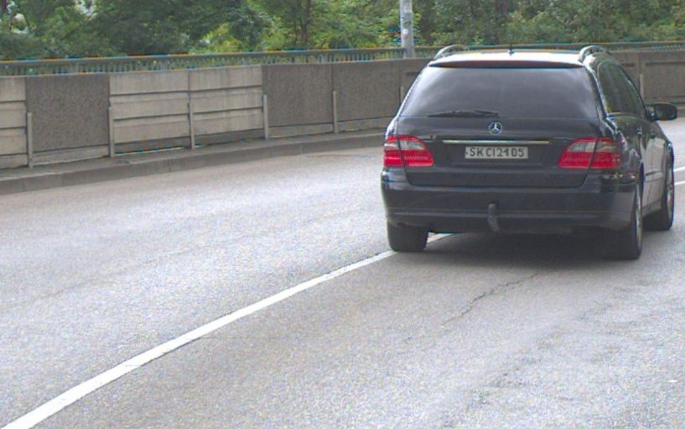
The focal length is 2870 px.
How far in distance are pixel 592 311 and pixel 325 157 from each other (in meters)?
15.8

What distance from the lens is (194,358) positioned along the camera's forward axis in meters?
14.2

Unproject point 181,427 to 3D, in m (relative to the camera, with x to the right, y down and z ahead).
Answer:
(-0.66, 0.87, 11.84)

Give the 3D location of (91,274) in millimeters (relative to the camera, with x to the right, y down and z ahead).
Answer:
(-1620, 386, 18639)

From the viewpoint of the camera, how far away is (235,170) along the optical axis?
1211 inches

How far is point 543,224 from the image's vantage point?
19056 millimetres

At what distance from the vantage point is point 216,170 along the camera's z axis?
3077 cm

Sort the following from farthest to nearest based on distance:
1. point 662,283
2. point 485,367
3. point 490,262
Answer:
point 490,262 > point 662,283 > point 485,367

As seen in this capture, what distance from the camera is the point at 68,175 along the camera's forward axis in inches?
1072

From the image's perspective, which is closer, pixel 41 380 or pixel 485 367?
pixel 41 380

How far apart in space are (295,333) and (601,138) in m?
4.37

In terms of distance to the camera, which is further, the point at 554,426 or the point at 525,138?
the point at 525,138

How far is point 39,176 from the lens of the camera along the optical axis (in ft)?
87.9

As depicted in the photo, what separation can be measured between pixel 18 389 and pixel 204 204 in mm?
12720

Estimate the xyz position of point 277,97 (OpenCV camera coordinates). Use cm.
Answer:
(-77, -136, 3379)

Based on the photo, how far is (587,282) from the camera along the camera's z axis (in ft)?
61.7

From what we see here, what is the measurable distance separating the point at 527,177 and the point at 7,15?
1067 inches

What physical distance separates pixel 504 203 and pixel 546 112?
2.27ft

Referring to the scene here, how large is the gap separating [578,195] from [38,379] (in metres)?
6.65

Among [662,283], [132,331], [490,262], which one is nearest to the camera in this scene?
[132,331]

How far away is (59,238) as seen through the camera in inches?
855

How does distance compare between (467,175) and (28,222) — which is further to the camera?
(28,222)

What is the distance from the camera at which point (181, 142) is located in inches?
1230
